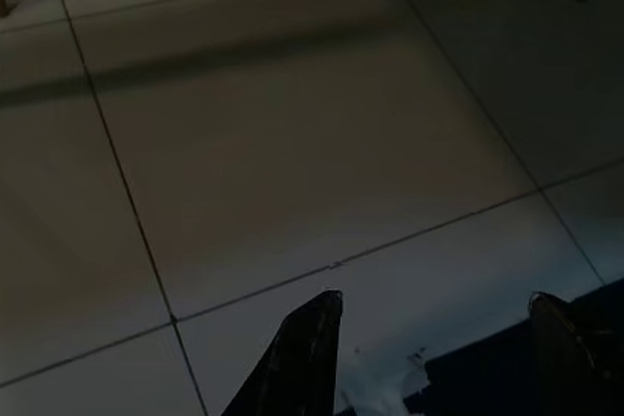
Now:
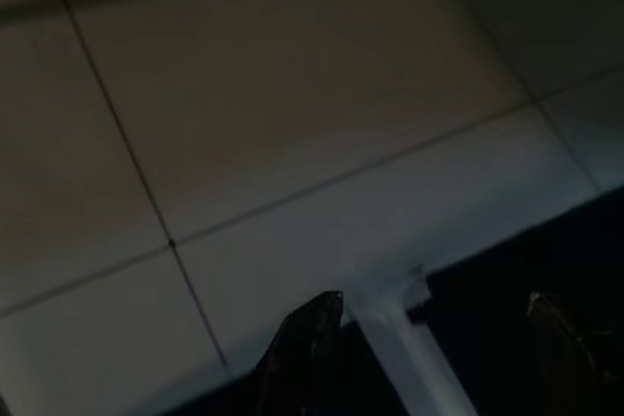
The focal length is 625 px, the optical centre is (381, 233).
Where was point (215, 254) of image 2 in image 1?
[215, 332]
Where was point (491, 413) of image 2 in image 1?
out of view
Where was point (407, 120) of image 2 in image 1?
[412, 205]
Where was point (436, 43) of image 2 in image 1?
[444, 132]
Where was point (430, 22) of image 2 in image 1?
[438, 111]
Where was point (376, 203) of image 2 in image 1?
[379, 287]
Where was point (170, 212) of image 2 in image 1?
[175, 289]
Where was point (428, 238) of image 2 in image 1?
[429, 324]
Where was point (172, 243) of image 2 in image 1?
[173, 319]
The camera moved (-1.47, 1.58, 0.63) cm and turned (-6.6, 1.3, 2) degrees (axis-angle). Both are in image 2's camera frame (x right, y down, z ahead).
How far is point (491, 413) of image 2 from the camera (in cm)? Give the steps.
Same point in image 1: out of view, so can't triangulate
Depth ≈ 71.5 cm
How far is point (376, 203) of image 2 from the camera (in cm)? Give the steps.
Same point in image 1: (379, 287)
Lens distortion: small
With the camera's turn undone = (379, 287) rotated by (6.6, -1.3, -2) degrees = (365, 215)
Parallax in y = 215 - 203 = 12 px
Pixels from centre = 215 - 233 = -18 px
Depth = (focal length × move down - pixels from centre × move ahead) / parallax = (625 × 1.58 - (-18) × 0.63) / 12 = (987.5 - (-11.34)) / 12 = 998.84 / 12 = 83.2 cm
